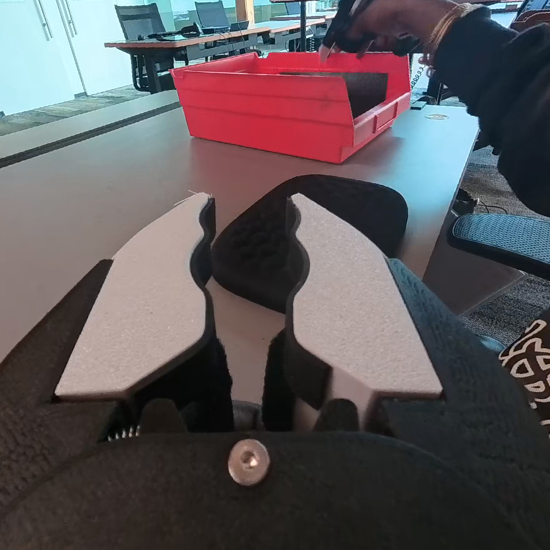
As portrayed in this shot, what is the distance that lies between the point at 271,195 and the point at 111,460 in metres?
0.286

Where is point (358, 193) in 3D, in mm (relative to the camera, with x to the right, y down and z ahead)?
(75, -78, 314)

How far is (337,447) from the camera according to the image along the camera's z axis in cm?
5.6

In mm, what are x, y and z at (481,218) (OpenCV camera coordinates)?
(247, -74, 428)

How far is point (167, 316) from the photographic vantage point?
0.255ft

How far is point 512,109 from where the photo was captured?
0.341 meters

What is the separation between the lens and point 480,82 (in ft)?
1.135

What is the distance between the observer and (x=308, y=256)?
95 millimetres

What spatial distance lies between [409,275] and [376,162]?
0.367 m

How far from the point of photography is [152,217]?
0.334 metres

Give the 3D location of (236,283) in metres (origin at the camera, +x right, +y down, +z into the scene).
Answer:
(-0.027, 0.003, 0.239)

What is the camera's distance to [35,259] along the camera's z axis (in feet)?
0.929

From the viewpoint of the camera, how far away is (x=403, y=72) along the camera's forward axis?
482 mm

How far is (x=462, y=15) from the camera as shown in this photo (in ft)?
1.101
